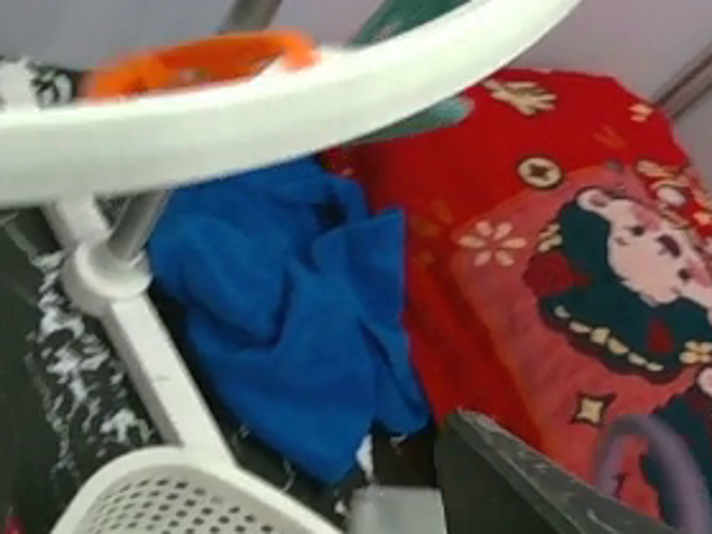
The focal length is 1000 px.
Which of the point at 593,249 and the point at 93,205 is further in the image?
the point at 593,249

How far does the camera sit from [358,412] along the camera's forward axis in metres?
0.737

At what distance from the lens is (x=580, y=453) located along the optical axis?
0.727m

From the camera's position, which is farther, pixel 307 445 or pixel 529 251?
pixel 529 251

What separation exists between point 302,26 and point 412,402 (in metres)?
0.326

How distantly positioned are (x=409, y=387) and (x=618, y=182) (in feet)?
0.775

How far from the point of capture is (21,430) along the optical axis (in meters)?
0.605

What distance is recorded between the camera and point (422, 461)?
0.773 metres

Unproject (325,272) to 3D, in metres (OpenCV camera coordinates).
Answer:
(-0.026, 0.004, 0.784)

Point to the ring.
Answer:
(62, 139)

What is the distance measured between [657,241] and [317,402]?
0.292m

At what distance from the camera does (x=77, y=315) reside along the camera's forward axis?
67.4 cm

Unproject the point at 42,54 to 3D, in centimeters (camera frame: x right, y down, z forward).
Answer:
(-25.3, -17.1, 78.3)

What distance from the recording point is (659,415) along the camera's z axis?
73.3cm

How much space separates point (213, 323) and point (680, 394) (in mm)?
339

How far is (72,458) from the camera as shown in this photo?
613 millimetres

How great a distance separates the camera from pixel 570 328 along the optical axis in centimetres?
75.6
